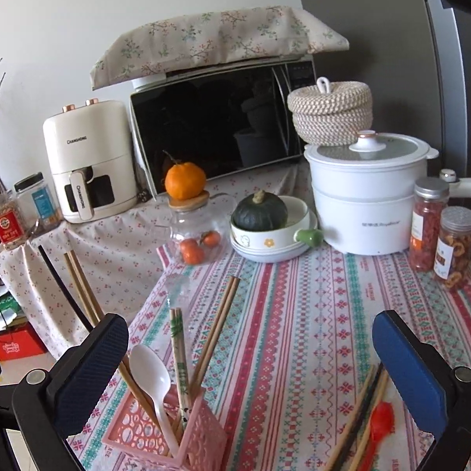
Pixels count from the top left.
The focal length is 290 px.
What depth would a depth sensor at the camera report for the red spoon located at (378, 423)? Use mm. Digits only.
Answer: 223
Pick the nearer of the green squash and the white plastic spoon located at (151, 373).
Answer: white plastic spoon
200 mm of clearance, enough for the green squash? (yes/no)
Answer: yes
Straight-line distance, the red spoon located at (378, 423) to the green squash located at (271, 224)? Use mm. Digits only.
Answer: 374
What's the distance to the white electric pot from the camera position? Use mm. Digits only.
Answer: 434
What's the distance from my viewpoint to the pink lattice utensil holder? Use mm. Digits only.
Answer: 206
